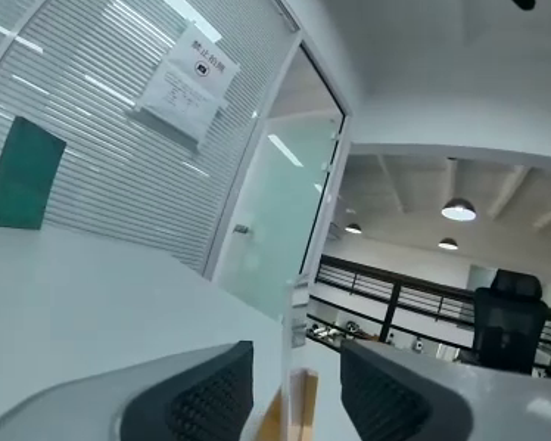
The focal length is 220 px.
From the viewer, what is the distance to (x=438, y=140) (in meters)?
1.609

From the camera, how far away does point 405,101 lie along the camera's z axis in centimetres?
191.9

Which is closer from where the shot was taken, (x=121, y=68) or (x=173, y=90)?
(x=121, y=68)

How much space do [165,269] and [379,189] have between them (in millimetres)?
6245

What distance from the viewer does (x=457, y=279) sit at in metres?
4.719

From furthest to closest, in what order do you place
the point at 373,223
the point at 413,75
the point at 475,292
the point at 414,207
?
the point at 373,223 > the point at 414,207 > the point at 413,75 > the point at 475,292

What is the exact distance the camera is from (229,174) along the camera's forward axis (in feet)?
3.763

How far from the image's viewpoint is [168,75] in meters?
0.802

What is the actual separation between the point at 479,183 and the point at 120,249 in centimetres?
584.4

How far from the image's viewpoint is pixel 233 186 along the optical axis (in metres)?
1.155

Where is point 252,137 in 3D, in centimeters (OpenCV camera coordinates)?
(-12.9, -45.1, 119.1)

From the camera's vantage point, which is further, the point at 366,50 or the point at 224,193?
the point at 366,50

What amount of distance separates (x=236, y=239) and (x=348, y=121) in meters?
1.686

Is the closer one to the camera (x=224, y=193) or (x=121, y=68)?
(x=121, y=68)

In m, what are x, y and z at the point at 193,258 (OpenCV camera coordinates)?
(-0.399, 0.182, 1.055)

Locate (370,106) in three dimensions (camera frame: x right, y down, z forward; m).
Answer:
(0.992, -1.244, 2.131)

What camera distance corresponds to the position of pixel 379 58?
7.222ft

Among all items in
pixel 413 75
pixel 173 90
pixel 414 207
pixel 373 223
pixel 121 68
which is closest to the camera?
pixel 121 68

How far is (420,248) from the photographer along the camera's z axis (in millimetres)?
5489

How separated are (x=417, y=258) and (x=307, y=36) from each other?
6087 millimetres

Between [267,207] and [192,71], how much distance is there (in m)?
1.516

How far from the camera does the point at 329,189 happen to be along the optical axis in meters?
1.954

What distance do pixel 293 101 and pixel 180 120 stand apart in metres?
1.491
